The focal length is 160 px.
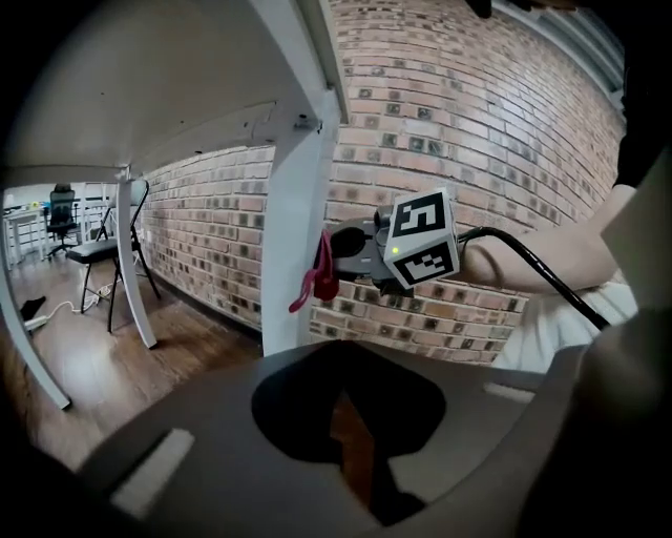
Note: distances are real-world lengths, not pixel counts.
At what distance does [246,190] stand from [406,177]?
0.553 m

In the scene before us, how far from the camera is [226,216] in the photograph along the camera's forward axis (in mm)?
558

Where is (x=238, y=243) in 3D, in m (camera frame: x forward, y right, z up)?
(0.567, -0.398, 0.082)

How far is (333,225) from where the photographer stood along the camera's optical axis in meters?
0.472

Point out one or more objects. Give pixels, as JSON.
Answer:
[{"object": "black chair", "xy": [99, 253]}, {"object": "cloth", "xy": [324, 275]}]

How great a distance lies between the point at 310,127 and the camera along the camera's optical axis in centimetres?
11.8

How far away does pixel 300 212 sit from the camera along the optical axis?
135 millimetres

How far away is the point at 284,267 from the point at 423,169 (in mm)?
464

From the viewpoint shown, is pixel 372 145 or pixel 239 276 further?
pixel 239 276

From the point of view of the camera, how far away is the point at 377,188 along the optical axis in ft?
1.392

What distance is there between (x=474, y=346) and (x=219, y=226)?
3.686 ft

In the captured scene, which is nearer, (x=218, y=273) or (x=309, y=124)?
(x=309, y=124)

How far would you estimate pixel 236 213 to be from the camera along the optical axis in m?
0.544

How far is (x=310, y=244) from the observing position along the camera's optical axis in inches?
5.94

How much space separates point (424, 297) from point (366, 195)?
0.358 meters

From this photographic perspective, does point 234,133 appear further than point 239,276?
No

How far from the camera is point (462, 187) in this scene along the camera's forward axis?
14.45 inches

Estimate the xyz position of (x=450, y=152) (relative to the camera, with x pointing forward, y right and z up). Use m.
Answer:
(0.352, 0.328, 0.327)
